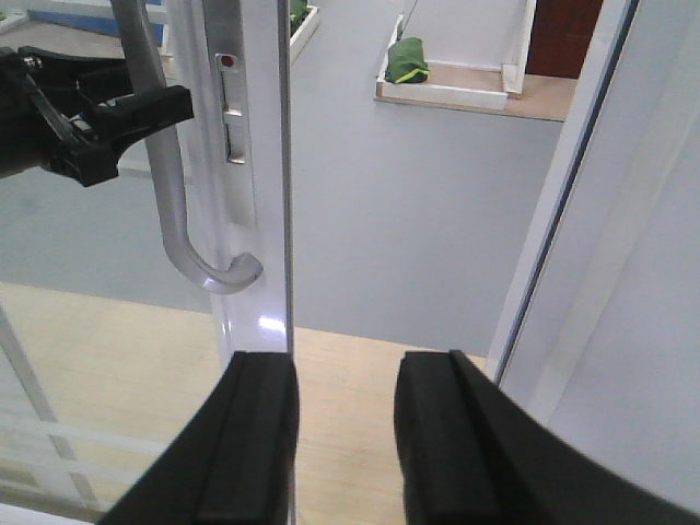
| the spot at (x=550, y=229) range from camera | 44 cm |
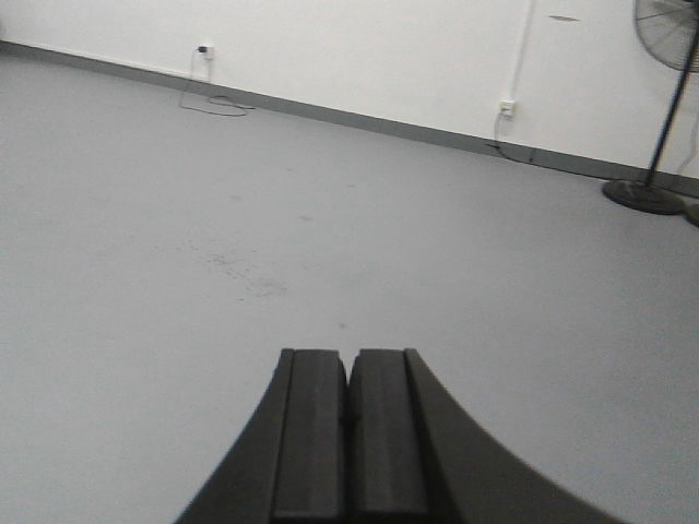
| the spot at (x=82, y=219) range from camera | 204 cm |
